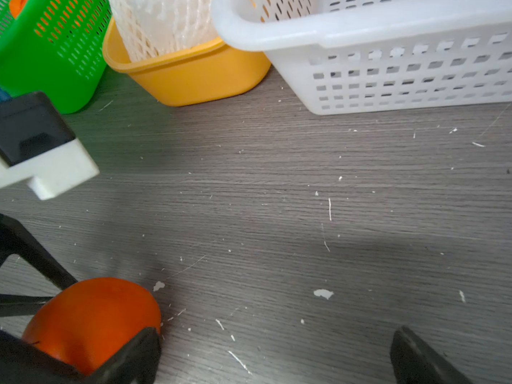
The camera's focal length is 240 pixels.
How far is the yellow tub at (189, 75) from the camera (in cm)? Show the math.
True span ≈ 14.5 cm
Opposite edges: (103, 55), (261, 81)
Apparent span = √((261 - 103)² + (81 - 55)²) = 160 px
Distance = focal length · true span / apparent span = 240 · 14.5 / 160 = 21.8 cm
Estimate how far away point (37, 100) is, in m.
0.114
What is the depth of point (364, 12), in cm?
9.7
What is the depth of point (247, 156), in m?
0.221
